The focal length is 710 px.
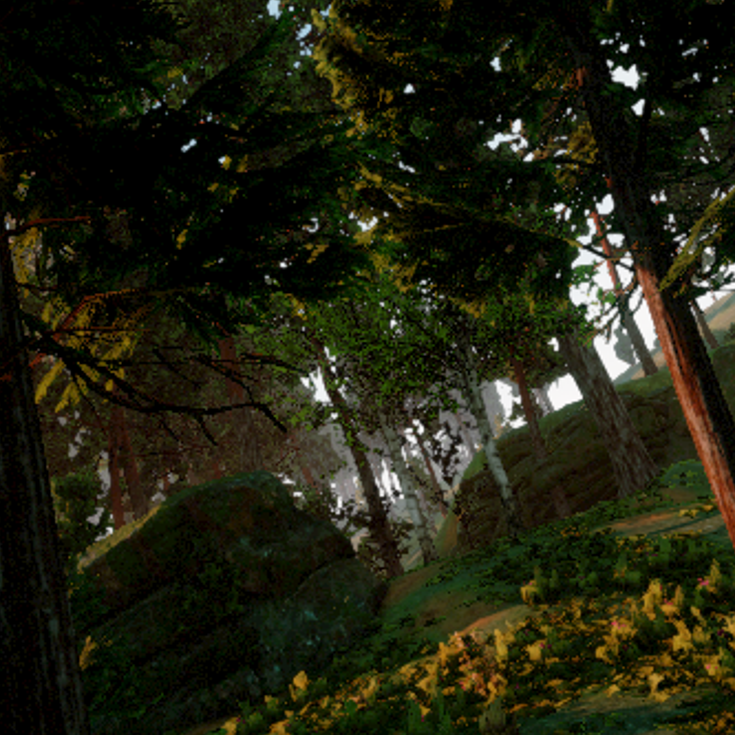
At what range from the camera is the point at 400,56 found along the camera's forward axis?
7.37 metres

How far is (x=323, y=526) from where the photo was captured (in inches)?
702

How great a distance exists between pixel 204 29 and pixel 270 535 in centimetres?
2963

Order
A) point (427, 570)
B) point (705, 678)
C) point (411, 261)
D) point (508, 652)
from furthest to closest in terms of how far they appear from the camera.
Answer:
1. point (427, 570)
2. point (508, 652)
3. point (411, 261)
4. point (705, 678)

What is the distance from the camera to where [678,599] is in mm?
10040

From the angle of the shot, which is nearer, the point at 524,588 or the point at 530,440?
the point at 524,588

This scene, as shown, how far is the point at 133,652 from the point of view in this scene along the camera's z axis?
1421 centimetres

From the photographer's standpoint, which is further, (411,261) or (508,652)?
(508,652)

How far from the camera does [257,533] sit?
16373 mm

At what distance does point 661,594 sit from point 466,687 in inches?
153

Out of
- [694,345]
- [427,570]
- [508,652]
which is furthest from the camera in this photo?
[427,570]

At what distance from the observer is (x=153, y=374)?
110ft

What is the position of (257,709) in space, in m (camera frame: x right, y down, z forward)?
(-1.92, 5.88, 12.04)

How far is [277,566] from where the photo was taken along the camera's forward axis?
15738 millimetres

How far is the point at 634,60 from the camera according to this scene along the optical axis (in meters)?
7.49

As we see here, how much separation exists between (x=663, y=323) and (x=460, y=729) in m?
4.79

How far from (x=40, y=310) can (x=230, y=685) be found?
32732 mm

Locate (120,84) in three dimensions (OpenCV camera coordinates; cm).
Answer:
(-60, -68, 170)

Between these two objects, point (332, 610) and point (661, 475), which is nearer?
point (332, 610)

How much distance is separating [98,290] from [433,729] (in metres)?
5.58

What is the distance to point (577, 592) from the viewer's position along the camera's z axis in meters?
12.4

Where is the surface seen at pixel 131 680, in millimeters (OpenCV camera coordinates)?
(-2507, 3311, 7355)

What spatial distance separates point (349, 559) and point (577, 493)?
89.4ft
